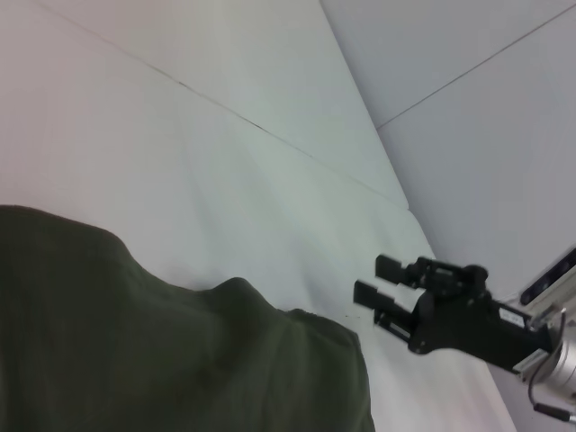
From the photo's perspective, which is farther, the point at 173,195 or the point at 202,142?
the point at 202,142

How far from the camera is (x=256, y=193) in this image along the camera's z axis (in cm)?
48.8

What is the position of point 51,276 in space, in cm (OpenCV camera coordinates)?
(-9.2, 2.3, 22.2)

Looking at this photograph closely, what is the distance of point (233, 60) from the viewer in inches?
23.62

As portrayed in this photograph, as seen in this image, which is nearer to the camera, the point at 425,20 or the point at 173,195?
the point at 173,195

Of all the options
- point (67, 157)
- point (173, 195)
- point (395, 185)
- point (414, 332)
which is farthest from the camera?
point (395, 185)

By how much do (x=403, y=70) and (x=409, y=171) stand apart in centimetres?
19.1

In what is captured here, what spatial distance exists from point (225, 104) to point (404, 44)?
1.986 feet

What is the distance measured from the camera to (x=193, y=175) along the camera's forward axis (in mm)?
416

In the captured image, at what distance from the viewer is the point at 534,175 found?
871 mm

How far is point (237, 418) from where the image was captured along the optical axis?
0.266m

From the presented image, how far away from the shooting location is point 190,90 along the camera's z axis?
19.00 inches

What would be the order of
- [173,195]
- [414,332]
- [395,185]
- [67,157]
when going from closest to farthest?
[67,157] → [173,195] → [414,332] → [395,185]

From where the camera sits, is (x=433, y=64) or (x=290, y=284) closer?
(x=290, y=284)

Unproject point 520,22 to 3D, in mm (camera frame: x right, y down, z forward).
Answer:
(393, -325, 911)

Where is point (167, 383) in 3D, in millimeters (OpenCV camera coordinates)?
(-50, 73, 244)

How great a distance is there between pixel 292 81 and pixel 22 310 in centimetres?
58.5

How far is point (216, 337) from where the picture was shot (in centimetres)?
28.5

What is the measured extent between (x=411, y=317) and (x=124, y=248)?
283 mm

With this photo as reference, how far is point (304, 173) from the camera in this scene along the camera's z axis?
0.613 meters

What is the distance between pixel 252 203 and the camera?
1.551ft

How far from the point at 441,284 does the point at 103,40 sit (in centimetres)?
31.6

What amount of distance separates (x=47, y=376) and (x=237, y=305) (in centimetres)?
12.6
